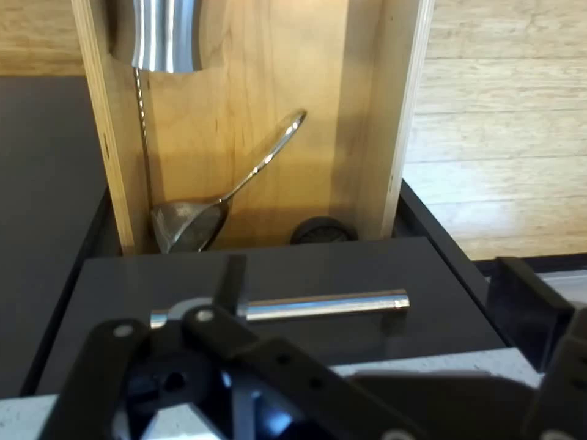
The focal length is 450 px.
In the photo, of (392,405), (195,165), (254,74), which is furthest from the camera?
(195,165)

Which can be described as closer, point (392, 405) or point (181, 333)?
point (392, 405)

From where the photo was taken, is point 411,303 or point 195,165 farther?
point 195,165

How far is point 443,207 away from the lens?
1267 mm

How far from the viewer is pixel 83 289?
344mm

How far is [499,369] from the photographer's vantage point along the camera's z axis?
272 millimetres

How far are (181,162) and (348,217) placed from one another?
7.68 inches

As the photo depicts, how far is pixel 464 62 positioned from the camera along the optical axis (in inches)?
41.85

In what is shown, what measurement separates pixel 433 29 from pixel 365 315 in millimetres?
889

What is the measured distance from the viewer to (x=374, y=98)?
1.455ft

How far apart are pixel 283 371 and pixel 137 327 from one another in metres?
0.041

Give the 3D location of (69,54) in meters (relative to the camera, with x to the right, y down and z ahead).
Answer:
(-0.468, -0.346, 0.927)

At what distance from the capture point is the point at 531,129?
1182 mm

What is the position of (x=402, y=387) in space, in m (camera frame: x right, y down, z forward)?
(0.022, 0.035, 0.093)

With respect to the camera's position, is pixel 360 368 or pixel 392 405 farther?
pixel 360 368

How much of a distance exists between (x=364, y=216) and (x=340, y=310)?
203mm

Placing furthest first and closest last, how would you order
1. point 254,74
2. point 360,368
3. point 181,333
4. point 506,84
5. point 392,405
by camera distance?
1. point 506,84
2. point 254,74
3. point 360,368
4. point 181,333
5. point 392,405

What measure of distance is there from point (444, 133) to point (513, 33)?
10.40 inches

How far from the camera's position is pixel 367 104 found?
45.9cm

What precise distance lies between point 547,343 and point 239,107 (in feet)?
1.233

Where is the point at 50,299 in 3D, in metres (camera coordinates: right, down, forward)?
(-0.180, 0.059, 0.328)

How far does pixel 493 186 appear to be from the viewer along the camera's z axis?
1.258 m

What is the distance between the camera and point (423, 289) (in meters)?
0.360
